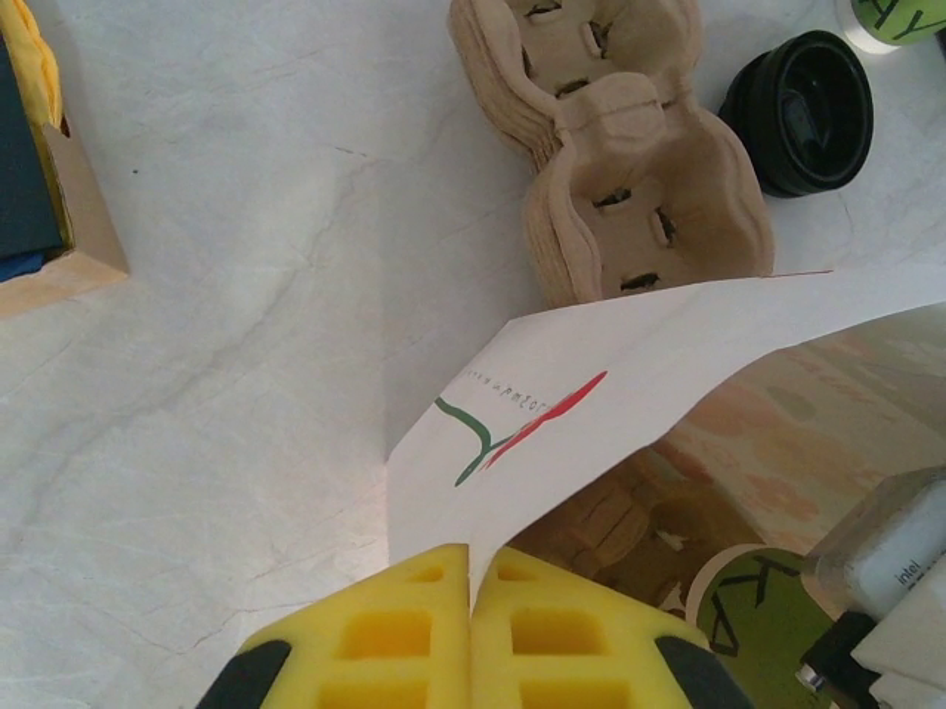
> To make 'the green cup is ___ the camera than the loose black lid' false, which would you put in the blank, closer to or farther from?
farther from
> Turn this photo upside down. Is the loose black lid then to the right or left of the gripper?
left
